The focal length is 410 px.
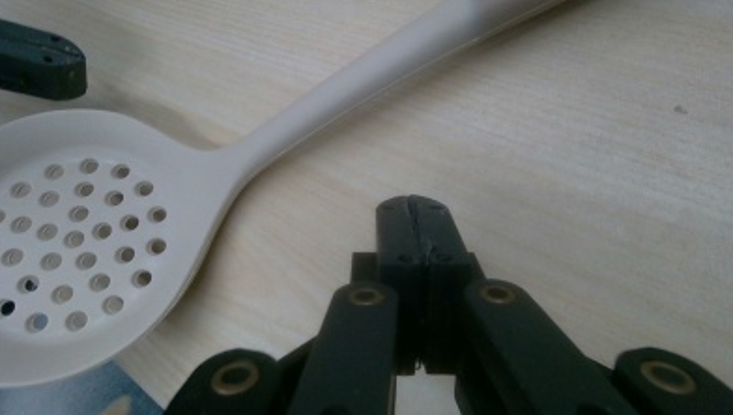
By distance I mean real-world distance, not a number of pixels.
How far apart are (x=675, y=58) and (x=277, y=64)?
137 millimetres

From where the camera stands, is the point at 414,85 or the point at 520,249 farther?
the point at 414,85

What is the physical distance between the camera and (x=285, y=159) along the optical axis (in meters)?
0.158

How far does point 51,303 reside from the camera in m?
0.154

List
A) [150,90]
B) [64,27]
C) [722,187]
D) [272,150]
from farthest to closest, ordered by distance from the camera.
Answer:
[64,27] > [150,90] > [272,150] > [722,187]

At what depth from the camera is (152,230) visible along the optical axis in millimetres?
164

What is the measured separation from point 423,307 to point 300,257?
7.5cm

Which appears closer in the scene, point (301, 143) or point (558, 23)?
point (558, 23)

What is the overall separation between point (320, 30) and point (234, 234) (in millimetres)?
89

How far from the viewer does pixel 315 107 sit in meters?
0.146

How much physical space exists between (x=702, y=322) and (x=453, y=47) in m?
0.101

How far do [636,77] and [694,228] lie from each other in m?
0.043

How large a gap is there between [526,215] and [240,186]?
10.5 centimetres

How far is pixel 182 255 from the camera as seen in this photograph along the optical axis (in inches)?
6.20

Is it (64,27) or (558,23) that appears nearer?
(558,23)

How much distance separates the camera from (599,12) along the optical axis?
118 millimetres

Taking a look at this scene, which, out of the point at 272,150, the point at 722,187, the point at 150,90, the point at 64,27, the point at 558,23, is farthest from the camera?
the point at 64,27

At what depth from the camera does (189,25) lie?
0.201 meters

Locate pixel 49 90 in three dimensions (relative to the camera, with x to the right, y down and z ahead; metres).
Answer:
(-0.135, -0.050, 0.173)

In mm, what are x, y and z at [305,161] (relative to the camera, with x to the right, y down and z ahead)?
(-23, -17, 153)

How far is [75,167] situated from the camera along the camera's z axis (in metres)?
0.171

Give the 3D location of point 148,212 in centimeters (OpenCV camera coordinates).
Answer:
(-8.9, 0.2, 16.6)

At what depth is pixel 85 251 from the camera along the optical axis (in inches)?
6.34
